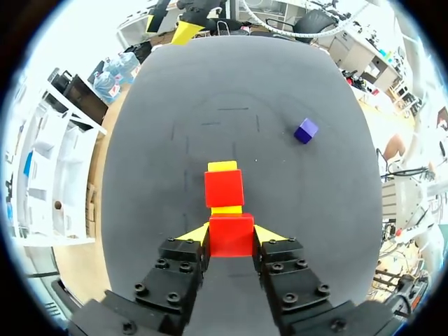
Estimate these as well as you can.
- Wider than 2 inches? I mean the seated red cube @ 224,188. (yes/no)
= No
